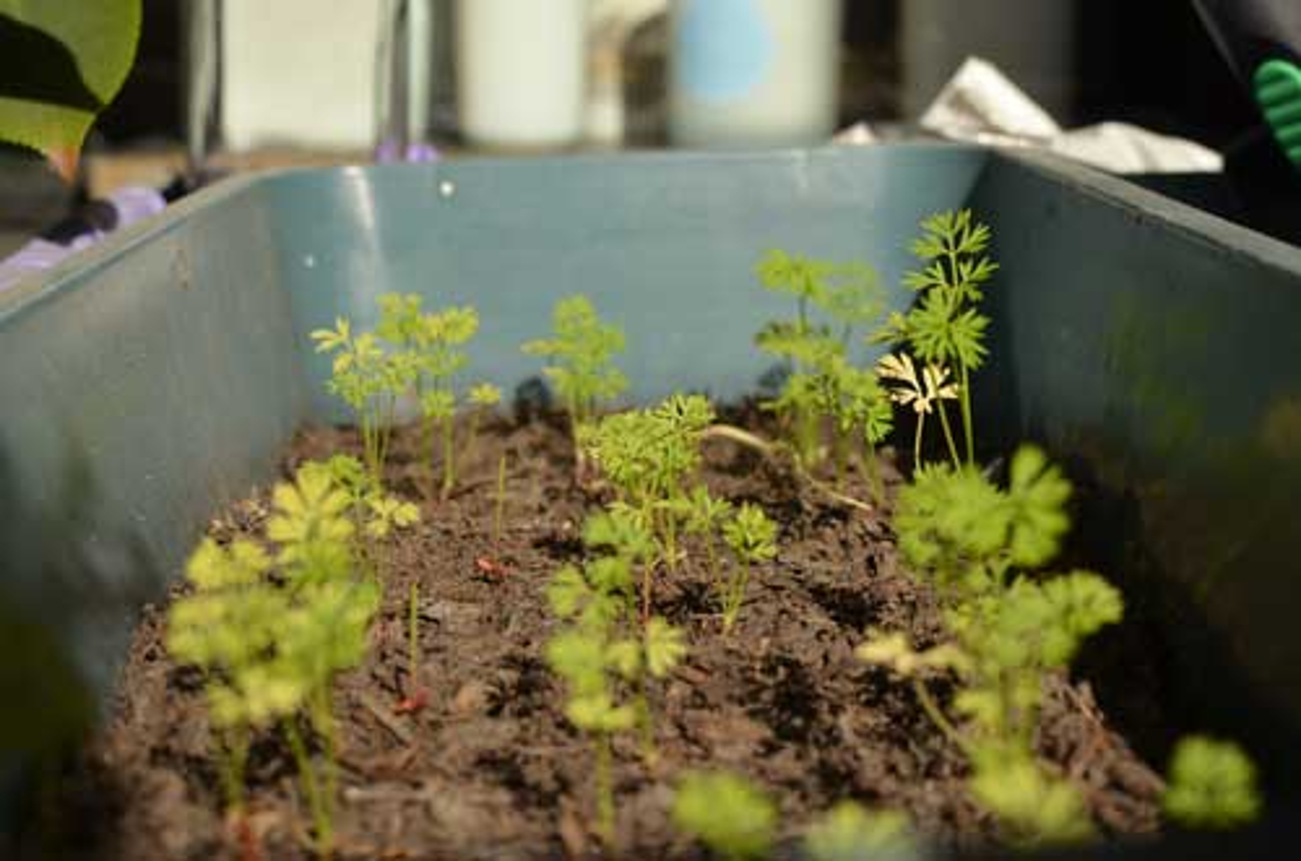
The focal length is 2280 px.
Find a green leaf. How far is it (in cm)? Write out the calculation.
Position in the image: (1211, 784)
Endpoints: (1174, 758), (1255, 818)
Size in pixels = √((1255 − 1174)² + (818 − 758)²) = 101 px
Real size ≈ 1.6 cm
Depth = focal length × real size / size in pixels = 2280 × 1.6 / 101 = 36.1 cm
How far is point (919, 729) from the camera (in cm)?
44.5
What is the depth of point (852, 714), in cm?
45.3
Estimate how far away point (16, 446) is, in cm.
43.2
